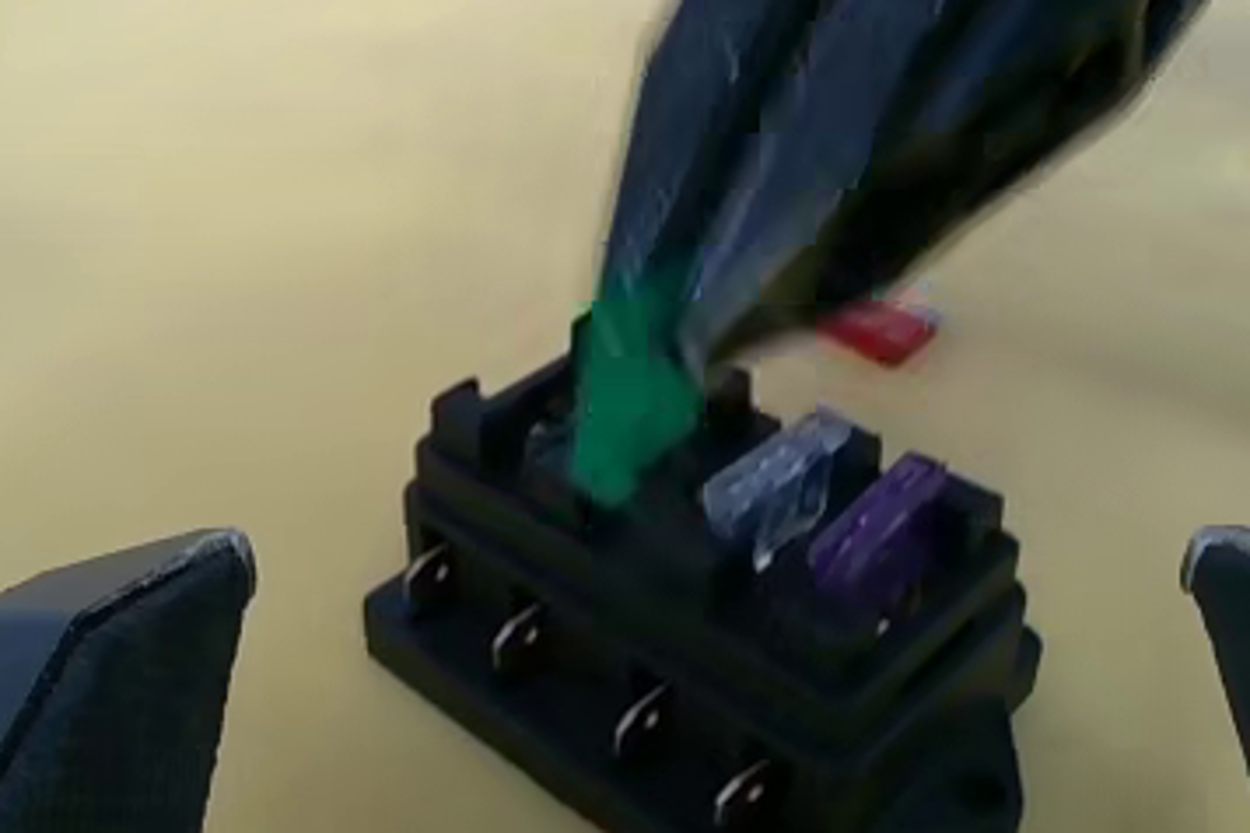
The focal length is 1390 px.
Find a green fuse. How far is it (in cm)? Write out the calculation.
Pixel: (621, 393)
Opposite edges: (572, 393), (702, 393)
Size in pixels = 702 - 572 = 130 px
True size: about 1.3 cm
Distance = focal length * true size / size in pixels = 1390 * 1.3 / 130 = 13.9 cm
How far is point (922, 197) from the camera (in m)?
0.11
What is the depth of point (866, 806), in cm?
13.7
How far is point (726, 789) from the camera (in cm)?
14.2
